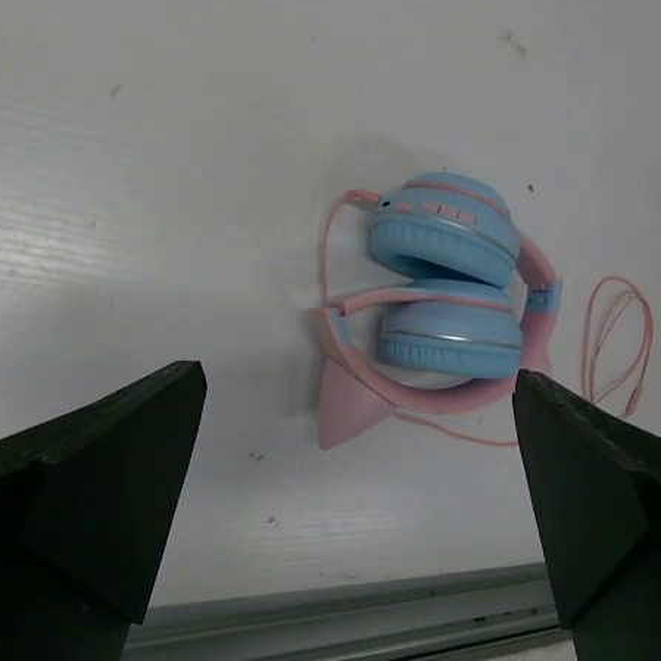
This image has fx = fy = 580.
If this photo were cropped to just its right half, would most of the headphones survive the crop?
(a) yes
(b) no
a
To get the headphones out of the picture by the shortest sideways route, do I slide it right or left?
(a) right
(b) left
a
